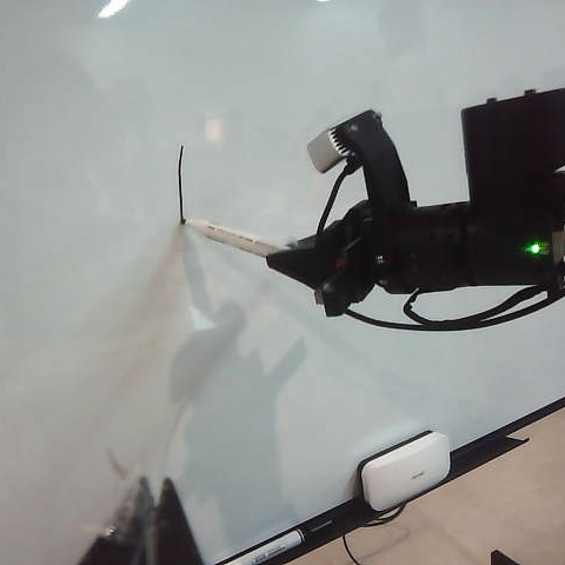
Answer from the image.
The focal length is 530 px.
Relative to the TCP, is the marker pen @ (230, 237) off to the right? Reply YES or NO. YES
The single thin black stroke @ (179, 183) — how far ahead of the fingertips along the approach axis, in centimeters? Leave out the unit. 41.3
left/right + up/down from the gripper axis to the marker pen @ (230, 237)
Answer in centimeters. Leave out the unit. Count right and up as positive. (2.9, -12.3)
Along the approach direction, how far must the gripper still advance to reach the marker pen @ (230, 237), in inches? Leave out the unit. 15.4
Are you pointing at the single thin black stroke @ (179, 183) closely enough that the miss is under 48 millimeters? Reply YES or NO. NO
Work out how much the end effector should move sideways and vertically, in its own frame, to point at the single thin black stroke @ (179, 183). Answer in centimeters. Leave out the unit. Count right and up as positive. (-1.8, -7.8)
